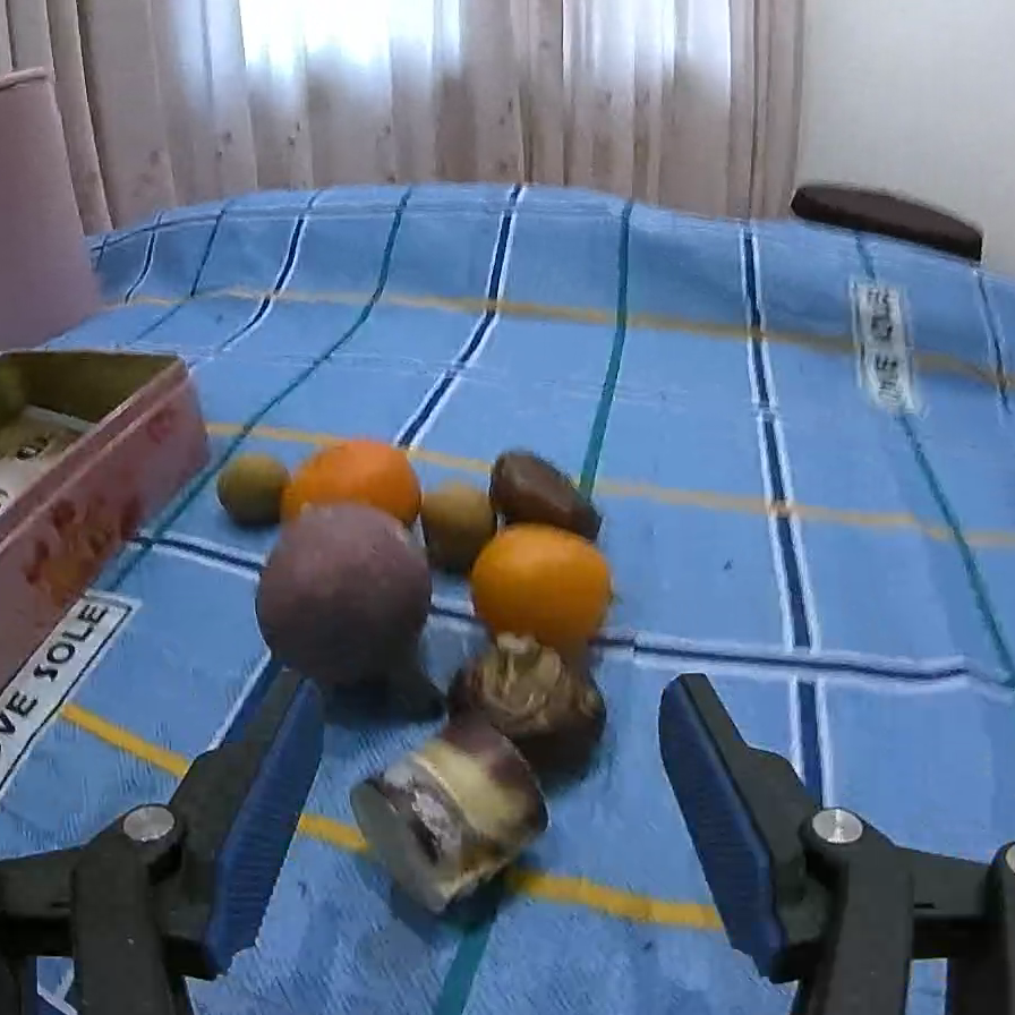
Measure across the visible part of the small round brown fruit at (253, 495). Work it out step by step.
True size ≈ 2.7 cm
Opposite edges: (253, 453), (253, 527)
Size in the image = 527 − 453 = 74 px
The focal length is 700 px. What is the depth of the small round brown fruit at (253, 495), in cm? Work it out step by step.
Distance from the camera = focal length × true size ÷ size in the image = 700 × 2.7 ÷ 74 = 25.5 cm
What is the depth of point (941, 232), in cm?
150.6
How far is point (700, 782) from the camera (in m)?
0.091
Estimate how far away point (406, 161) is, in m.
1.284
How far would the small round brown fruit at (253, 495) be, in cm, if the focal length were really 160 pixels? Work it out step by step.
Distance from the camera = focal length × true size ÷ size in the image = 160 × 2.7 ÷ 74 = 5.8 cm
